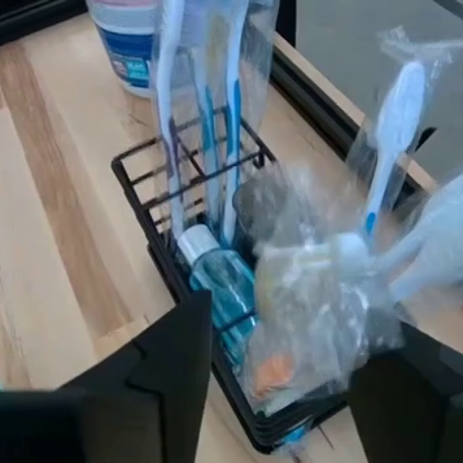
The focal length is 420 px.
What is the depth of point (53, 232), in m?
0.326
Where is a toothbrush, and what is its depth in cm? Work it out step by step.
Location: (401, 110)
Opposite edges: (364, 222), (417, 62)
Span in the image = √((417 − 364)² + (222 − 62)²) = 169 px
Physical span ≈ 5.7 cm
Distance from the camera = focal length × physical span ÷ span in the image = 420 × 5.7 ÷ 169 = 14.2 cm
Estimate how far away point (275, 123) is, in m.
0.362
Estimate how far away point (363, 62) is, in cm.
166.5
